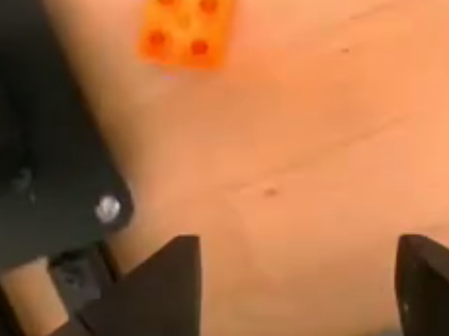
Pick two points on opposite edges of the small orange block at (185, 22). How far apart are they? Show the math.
Actual size ≈ 3.7 cm
Edges: (141, 13), (233, 32)
Apparent size = √((233 − 141)² + (32 − 13)²) = 94 px
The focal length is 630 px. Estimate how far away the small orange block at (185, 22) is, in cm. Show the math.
Depth = focal length × actual size / apparent size = 630 × 3.7 / 94 = 24.8 cm
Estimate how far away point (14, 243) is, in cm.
26.6
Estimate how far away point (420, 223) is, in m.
0.29
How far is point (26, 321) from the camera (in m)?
0.29
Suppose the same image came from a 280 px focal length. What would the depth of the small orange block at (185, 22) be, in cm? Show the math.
Depth = focal length × actual size / apparent size = 280 × 3.7 / 94 = 11.0 cm
